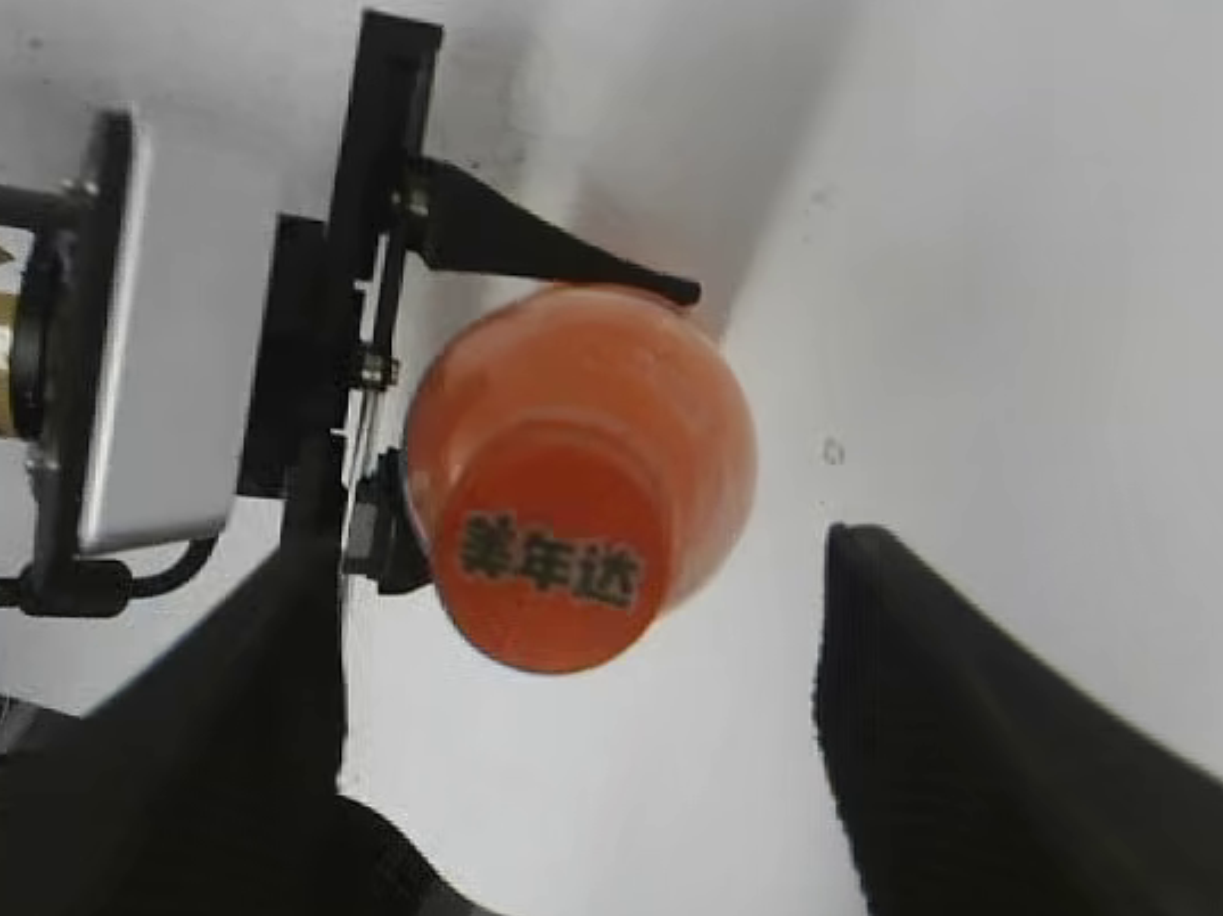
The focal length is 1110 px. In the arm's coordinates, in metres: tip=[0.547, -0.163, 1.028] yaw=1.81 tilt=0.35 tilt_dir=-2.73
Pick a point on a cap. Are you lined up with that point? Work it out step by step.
Cap: at (547, 552)
Spot straight below the gripper: (584, 618)
Offset right in the image ≈ -0.004 m
Offset up in the image ≈ 0.007 m
Image right, in the arm's axes = (cos(yaw), sin(yaw)) = (cos(1.81), sin(1.81)) = (-0.237, 0.972)
Image up, in the arm's axes = (-sin(yaw), cos(yaw)) = (-0.972, -0.237)
Move = offset right · image right + offset up · image up = -0.004 · (-0.237, 0.972) + 0.007 · (-0.972, -0.237) = (-0.006, -0.006) m
Target = tip + move = (0.547, -0.163) + (-0.006, -0.006) = (0.541, -0.169) m
Length of the move = √((-0.006)² + (-0.006)²) = 0.008 m
Lined up (within 0.02 m)? 0.008 < 0.02, so yes
